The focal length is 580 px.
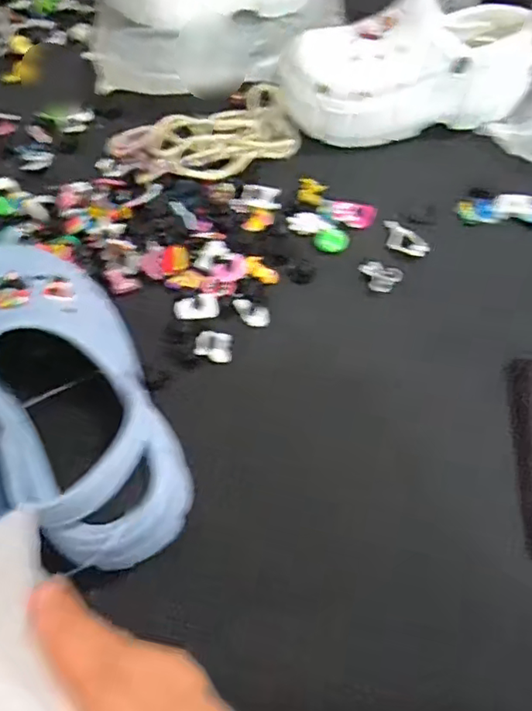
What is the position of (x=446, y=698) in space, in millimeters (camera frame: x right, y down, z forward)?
(139, 266, 447)

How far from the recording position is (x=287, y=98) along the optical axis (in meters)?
0.607

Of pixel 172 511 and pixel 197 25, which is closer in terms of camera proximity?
pixel 172 511

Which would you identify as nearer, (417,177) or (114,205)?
(114,205)

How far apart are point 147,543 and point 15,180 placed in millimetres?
403

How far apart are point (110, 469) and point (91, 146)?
0.408 m

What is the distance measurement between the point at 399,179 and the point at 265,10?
0.283 metres

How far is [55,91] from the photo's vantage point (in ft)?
2.172

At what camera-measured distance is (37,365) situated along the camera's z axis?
48.5cm

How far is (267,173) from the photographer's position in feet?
1.941

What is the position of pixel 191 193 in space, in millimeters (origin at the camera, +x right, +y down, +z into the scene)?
(-73, -157, 561)

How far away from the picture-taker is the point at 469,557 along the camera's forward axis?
472 mm

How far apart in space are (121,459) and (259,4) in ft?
1.944

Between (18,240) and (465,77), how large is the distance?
451 millimetres

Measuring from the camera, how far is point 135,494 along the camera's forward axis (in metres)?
0.354

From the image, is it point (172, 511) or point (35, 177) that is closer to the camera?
point (172, 511)

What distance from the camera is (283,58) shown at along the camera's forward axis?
0.601m

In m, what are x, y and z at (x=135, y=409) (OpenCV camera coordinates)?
(-0.082, 0.034, 0.361)

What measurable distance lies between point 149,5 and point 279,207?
32.2 centimetres

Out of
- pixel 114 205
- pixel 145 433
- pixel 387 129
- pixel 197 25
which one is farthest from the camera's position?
pixel 197 25

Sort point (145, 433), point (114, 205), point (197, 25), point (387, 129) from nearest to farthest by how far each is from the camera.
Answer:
point (145, 433) < point (114, 205) < point (387, 129) < point (197, 25)

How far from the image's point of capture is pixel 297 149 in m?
0.604

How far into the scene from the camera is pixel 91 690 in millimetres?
212
